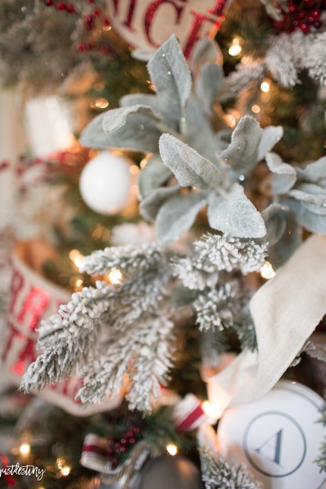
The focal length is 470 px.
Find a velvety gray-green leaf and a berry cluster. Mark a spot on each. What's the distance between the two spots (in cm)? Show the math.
Velvety gray-green leaf: pixel (170, 77), depth ≈ 42.3 cm
Berry cluster: pixel (121, 445), depth ≈ 49.6 cm
Gap in the image plane ≈ 37.0 cm
Depth gap = 49.6 − 42.3 = 7.3 cm
Total distance = √(gap in the image plane² + depth gap²) = √(37.0² + 7.3²) = 37.7 cm
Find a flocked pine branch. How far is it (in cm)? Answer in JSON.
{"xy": [68, 338], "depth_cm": 38.6}
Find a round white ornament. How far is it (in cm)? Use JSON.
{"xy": [106, 183], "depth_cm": 57.0}
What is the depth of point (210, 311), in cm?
43.2
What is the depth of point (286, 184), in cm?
43.2
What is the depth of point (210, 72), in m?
0.46
